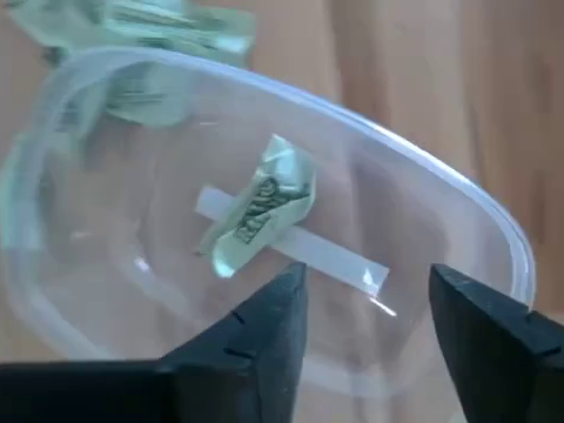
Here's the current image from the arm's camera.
Input: how much do we translate the arm in the plane perpendicular to the gripper's axis to target the container at x=118, y=294
[cm]
Output: 10.8 to the left and 3.8 down
Input: How far does the arm still need to advance before the fingertips are even with the container at x=118, y=294? [cm] Leave out the unit.
Output: 4.9
